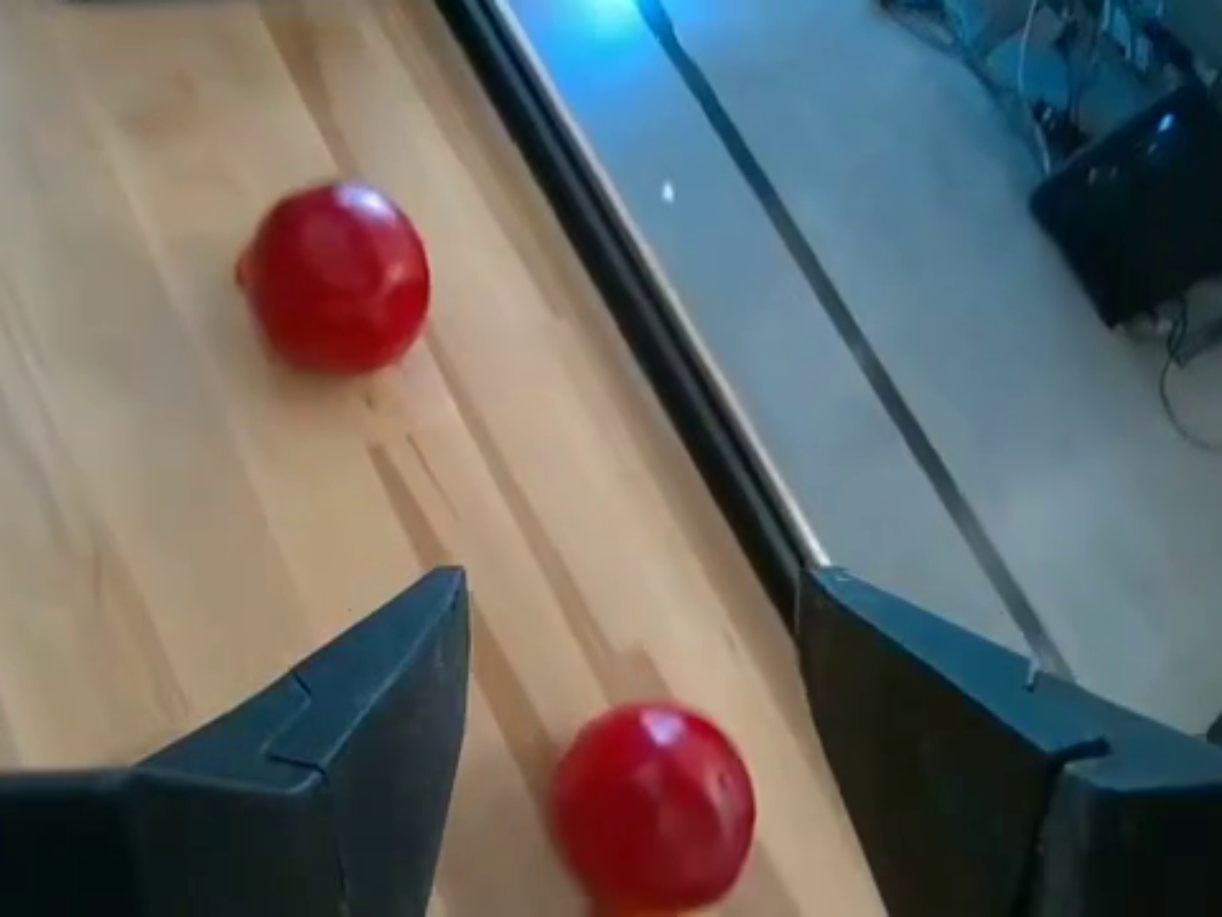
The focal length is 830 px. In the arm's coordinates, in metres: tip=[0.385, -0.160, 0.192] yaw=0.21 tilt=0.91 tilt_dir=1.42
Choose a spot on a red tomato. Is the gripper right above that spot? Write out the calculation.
Red tomato: pixel (332, 263)
Going straight down, the gripper lands at: (352, 767)
Offset right in the image ≈ -0.037 m
Offset up in the image ≈ 0.154 m
Image right, in the arm's axes = (cos(yaw), sin(yaw)) = (cos(0.21), sin(0.21)) = (0.978, 0.208)
Image up, in the arm's axes = (-sin(yaw), cos(yaw)) = (-0.208, 0.978)
Move = offset right × image right + offset up × image up = -0.037 × (0.978, 0.208) + 0.154 × (-0.208, 0.978) = (-0.068, 0.143) m
New position = tip + move = (0.385, -0.160) + (-0.068, 0.143) = (0.317, -0.017) m
Distance to move = √((-0.068)² + 0.143²) = 0.158 m
Lined up (within 0.02 m)? 0.158 ≥ 0.02, so no
